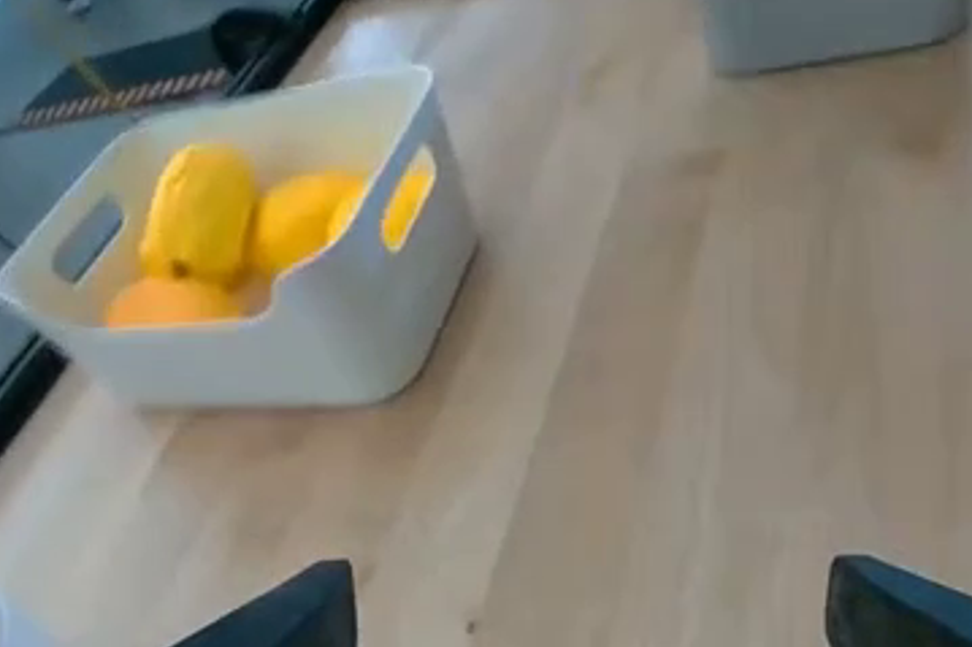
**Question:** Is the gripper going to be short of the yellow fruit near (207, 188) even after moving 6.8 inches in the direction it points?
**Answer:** Yep

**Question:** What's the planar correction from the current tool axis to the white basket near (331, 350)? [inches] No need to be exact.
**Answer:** Left by 3 inches, down by 1 inch

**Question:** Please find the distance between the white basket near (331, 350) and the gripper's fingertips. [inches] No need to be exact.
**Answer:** 10 inches

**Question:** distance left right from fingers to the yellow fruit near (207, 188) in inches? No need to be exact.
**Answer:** Left by 6 inches

